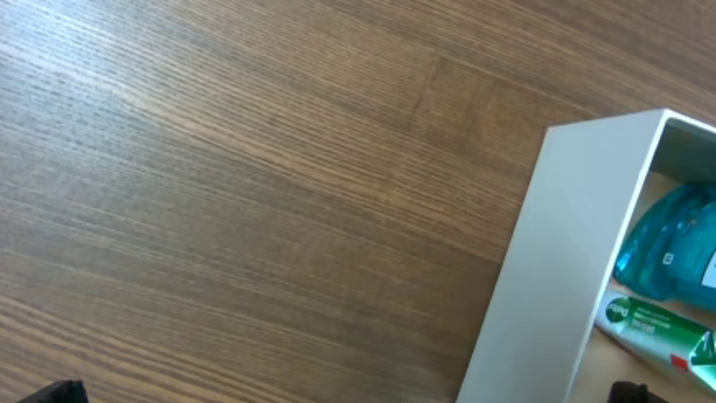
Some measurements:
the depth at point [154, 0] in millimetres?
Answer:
298 millimetres.
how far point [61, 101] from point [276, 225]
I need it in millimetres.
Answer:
136 millimetres.
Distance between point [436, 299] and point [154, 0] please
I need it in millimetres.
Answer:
238 millimetres.
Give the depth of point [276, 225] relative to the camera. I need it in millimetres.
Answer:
312 millimetres.
